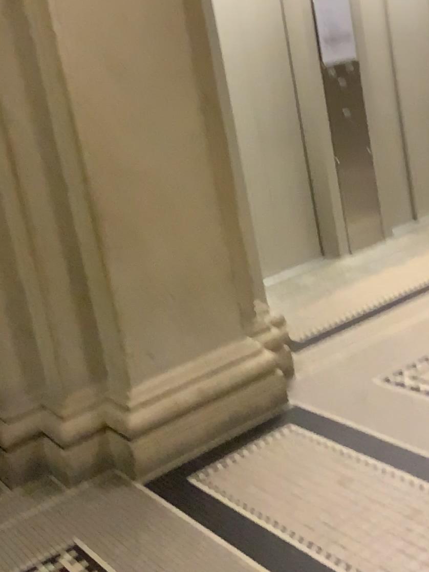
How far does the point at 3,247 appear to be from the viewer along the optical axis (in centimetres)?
303

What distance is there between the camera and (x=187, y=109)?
10.0 feet

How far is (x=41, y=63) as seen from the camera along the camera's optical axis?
2789 millimetres

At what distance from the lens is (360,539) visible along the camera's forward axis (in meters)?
2.41

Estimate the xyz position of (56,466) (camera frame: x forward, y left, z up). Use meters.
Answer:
(3.10, 0.58, -0.66)

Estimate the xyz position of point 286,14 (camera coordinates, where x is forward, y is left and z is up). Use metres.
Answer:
(4.83, -0.45, 1.67)

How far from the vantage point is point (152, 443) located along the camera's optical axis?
3.08 meters

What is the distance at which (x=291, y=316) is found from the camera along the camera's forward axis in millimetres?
4270

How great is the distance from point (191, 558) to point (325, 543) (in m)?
0.40

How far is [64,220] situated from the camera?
2.97m

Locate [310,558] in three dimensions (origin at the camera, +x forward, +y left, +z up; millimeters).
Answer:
(2367, -270, -762)

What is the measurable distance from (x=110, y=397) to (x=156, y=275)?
48 cm

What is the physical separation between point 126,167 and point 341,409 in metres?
1.26

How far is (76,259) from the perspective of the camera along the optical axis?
118 inches

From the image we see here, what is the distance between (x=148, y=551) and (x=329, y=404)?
3.34 feet

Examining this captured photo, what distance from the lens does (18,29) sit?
9.09 ft
